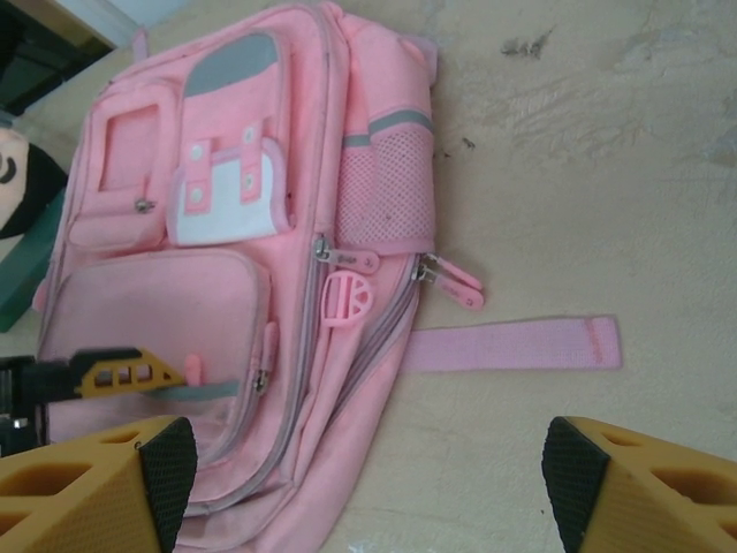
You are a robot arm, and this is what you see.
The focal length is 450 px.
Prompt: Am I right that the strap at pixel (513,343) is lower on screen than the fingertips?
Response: No.

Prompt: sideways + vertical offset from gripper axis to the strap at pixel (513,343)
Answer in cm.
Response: 7.9 cm right; 7.3 cm down.

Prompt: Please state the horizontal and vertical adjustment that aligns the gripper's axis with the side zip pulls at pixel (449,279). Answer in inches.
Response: 1.8 in right; 1.8 in down.

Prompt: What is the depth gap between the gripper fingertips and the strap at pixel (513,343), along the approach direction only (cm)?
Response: 14.2 cm.

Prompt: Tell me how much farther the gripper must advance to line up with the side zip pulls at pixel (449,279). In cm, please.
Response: 17.2 cm.

